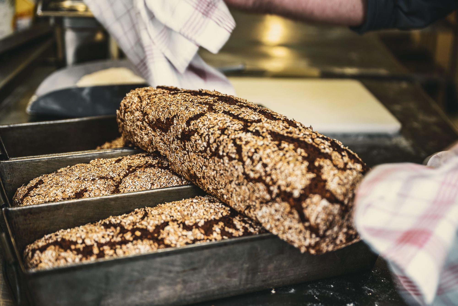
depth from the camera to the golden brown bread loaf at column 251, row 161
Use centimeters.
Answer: approx. 56.1 centimetres
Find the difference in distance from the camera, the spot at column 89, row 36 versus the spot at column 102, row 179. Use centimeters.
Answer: approx. 32.2 centimetres
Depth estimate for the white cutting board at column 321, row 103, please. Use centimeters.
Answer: approx. 90.3 centimetres
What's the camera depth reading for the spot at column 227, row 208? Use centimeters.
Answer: approx. 58.7 centimetres
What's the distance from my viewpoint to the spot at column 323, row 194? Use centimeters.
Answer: approx. 53.8 centimetres
